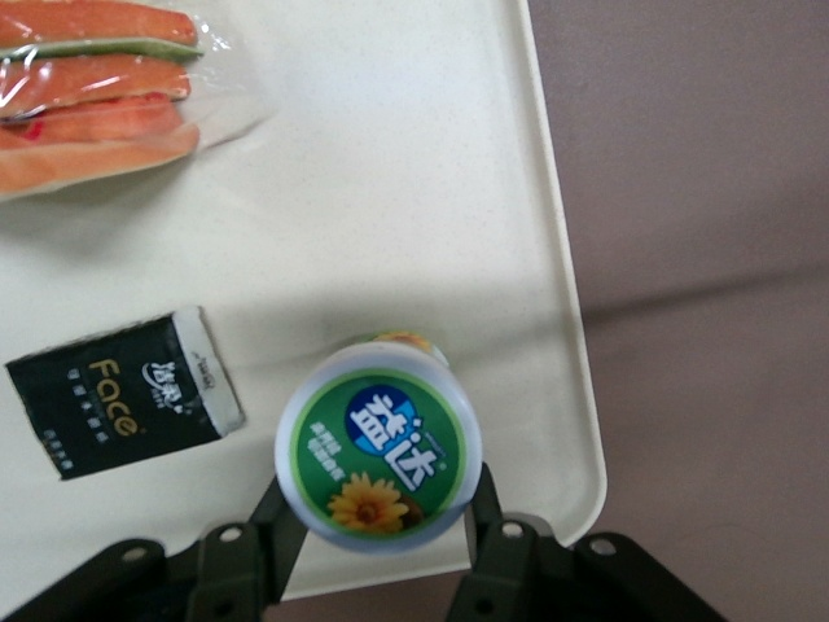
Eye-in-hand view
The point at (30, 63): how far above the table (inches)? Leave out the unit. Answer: 2.5
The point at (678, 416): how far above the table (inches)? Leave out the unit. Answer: 0.0
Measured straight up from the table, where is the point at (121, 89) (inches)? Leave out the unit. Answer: 1.4
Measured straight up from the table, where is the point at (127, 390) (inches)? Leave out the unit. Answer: 1.2
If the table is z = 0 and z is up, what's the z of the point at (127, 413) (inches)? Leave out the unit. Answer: 1.2
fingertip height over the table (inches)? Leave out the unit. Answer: 2.6
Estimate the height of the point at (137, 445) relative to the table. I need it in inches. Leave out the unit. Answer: 1.1
